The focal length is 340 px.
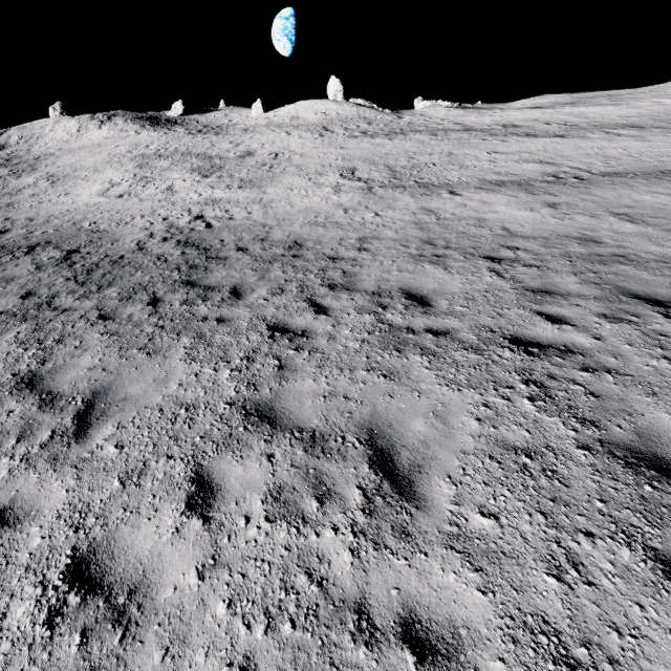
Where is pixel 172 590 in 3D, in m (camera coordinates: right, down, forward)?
(-1.31, 2.06, 2.70)

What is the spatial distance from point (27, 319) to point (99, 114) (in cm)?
6713

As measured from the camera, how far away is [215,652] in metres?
2.35

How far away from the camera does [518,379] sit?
441 centimetres

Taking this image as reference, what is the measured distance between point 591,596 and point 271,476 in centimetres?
277

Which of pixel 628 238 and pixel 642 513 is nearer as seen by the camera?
pixel 642 513

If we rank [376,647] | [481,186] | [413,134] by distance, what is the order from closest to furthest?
[376,647] → [481,186] → [413,134]

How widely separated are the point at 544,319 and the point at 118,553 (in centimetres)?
646

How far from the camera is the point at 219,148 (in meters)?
34.8

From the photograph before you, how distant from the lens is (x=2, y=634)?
2.57 meters

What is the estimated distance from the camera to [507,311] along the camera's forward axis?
599 centimetres

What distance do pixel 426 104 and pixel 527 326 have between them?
6039 cm

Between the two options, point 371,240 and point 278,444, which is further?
point 371,240

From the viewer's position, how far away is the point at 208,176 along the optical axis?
25.2 meters

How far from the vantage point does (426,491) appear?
126 inches

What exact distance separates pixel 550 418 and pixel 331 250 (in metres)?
7.87

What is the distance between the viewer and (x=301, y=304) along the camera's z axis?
7.06m

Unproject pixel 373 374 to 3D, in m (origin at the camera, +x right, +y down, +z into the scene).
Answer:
(0.55, 0.56, 4.79)

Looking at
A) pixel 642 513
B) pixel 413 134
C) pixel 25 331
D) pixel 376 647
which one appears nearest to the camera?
pixel 376 647

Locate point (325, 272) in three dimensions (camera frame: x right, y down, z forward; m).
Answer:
(-0.26, -1.64, 8.67)

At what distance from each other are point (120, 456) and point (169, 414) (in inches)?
28.2

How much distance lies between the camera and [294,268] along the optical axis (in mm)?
9094

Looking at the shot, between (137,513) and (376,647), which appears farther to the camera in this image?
(137,513)
